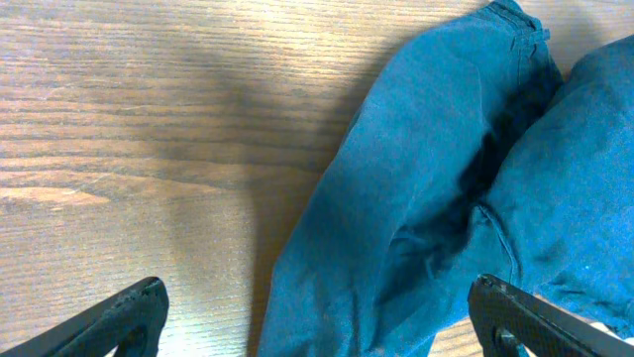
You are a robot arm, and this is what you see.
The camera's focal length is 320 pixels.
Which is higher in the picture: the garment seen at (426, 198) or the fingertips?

In the picture, the garment seen at (426, 198) appears higher than the fingertips.

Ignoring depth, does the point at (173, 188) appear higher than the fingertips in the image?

Yes.

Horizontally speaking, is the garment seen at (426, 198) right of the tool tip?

Yes

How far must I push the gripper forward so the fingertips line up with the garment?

The garment is 11.5 cm ahead.

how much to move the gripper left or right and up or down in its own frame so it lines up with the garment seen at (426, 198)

It's 7.1 cm right and 3.3 cm down in the gripper's frame.

